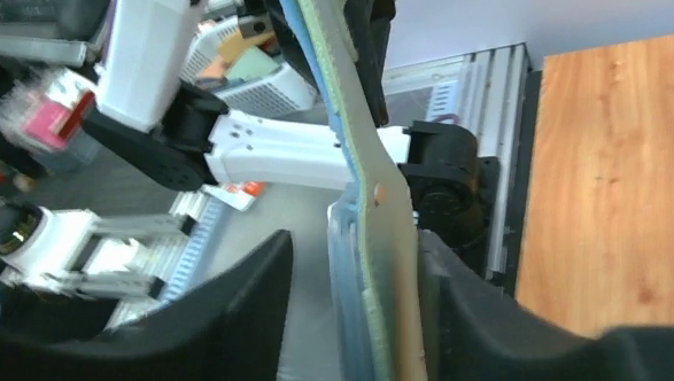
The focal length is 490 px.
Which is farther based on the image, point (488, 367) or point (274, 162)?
point (274, 162)

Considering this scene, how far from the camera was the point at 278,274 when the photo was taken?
0.13 meters

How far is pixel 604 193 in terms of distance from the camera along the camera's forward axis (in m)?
0.49

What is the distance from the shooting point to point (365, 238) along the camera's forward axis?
114mm

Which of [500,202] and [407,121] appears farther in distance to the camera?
[407,121]

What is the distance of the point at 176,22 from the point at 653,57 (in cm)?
53.3

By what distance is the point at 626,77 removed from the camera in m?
0.56

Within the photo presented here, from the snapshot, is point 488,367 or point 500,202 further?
point 500,202

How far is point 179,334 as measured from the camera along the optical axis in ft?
0.24

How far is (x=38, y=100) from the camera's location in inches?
130.71

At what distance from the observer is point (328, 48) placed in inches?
4.46

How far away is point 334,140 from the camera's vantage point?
0.47 meters

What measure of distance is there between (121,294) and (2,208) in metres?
0.30

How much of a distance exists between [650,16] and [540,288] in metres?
0.39

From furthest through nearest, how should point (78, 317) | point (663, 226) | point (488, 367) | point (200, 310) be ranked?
point (78, 317) > point (663, 226) > point (200, 310) > point (488, 367)

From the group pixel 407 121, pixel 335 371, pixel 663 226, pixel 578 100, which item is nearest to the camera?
pixel 663 226

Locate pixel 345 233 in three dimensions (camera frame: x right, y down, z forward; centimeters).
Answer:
(0.2, 1.0, 11.8)

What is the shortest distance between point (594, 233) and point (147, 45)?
1.437 ft

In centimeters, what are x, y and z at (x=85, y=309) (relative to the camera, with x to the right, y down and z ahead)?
(-45.6, 21.6, 94.0)

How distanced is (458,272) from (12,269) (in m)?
1.01

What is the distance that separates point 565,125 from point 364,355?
53.7 centimetres

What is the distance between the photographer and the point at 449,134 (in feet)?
1.51

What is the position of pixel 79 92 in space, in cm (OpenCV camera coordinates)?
(-172.8, -66.6, 344.7)
